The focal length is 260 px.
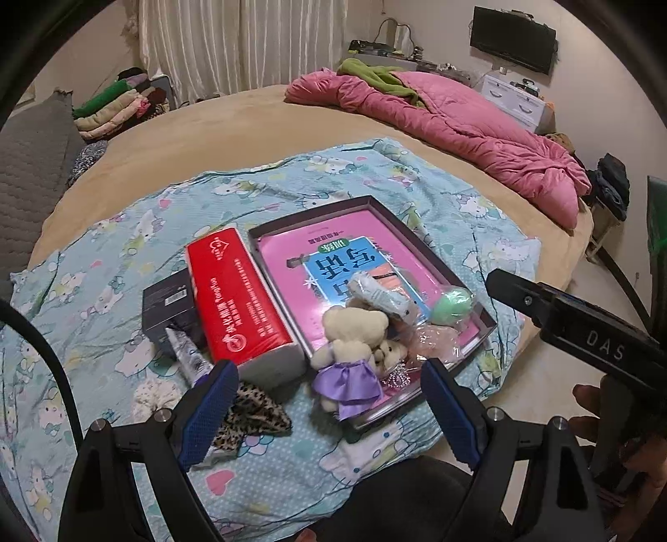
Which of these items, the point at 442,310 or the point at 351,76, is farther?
the point at 351,76

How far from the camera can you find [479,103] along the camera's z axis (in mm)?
708

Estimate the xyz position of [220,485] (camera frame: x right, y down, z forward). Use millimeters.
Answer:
(-114, 200, 189)

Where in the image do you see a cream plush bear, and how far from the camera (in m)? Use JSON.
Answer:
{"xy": [348, 348], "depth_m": 0.225}

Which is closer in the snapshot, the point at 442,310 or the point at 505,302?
the point at 505,302

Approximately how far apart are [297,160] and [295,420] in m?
0.56

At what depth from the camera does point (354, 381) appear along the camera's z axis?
0.21 metres

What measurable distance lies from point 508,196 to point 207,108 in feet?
4.75

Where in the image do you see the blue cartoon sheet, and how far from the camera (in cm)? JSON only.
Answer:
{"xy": [125, 234], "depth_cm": 40.7}

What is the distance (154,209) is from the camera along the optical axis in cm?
43.7

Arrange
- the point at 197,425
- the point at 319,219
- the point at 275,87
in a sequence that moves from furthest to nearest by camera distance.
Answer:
1. the point at 275,87
2. the point at 319,219
3. the point at 197,425

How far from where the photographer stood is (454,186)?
0.51 metres

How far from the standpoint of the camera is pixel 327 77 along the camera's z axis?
826mm

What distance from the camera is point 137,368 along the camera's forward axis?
257mm

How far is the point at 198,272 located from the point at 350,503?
0.971 ft

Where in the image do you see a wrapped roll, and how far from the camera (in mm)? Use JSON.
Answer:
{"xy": [382, 297], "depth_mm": 250}

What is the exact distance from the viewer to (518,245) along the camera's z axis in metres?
0.41

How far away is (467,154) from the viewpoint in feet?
2.03

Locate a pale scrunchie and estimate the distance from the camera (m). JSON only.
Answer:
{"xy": [152, 396], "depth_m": 0.225}

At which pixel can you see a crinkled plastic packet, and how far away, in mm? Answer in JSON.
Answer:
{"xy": [436, 340], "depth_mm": 251}

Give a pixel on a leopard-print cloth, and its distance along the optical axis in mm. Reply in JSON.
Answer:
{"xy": [254, 413], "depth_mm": 219}

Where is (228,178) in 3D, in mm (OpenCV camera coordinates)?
(-232, -255, 505)

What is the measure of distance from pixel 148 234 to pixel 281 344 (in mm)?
413
